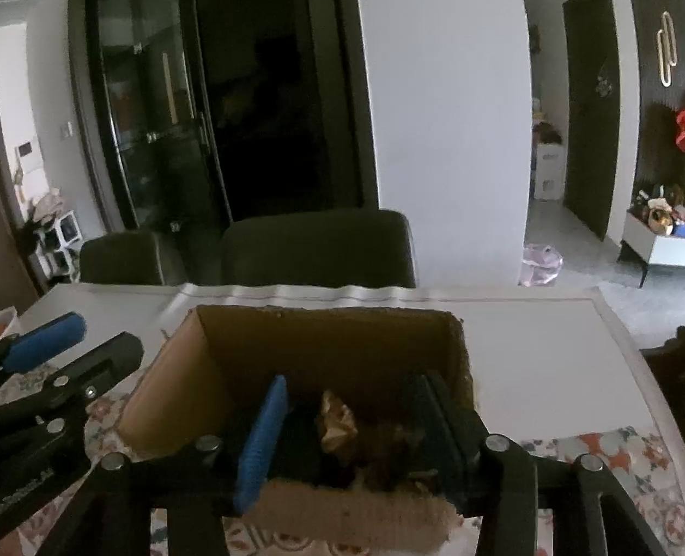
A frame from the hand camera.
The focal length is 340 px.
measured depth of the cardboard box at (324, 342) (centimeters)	27.5
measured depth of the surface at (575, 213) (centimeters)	256.5
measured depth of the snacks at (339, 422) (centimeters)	27.1
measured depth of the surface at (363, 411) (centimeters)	31.5
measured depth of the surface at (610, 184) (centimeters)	188.8
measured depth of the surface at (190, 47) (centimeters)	112.4
